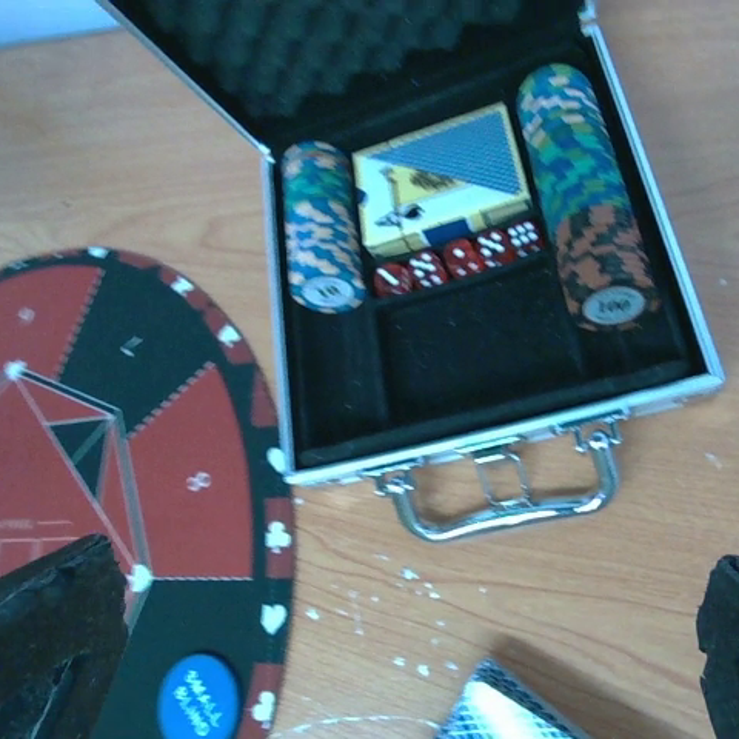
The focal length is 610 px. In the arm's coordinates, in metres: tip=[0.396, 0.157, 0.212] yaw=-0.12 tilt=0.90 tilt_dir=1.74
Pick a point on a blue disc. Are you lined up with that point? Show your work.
Blue disc: at (199, 704)
Where the gripper would land if it went straight down: (570, 586)
Offset right in the image ≈ -0.193 m
Offset up in the image ≈ -0.057 m
Image right, in the arm's axes = (cos(yaw), sin(yaw)) = (cos(-0.12), sin(-0.12)) = (0.993, -0.120)
Image up, in the arm's axes = (-sin(yaw), cos(yaw)) = (0.120, 0.993)
Move = offset right * image right + offset up * image up = -0.193 * (0.993, -0.120) + (-0.057) * (0.120, 0.993) = (-0.198, -0.033) m
New position = tip + move = (0.396, 0.157) + (-0.198, -0.033) = (0.198, 0.124) m
Distance to move = sqrt((-0.198)^2 + (-0.033)^2) = 0.201 m
Lined up (within 0.02 m)? 0.201 >= 0.02, so no
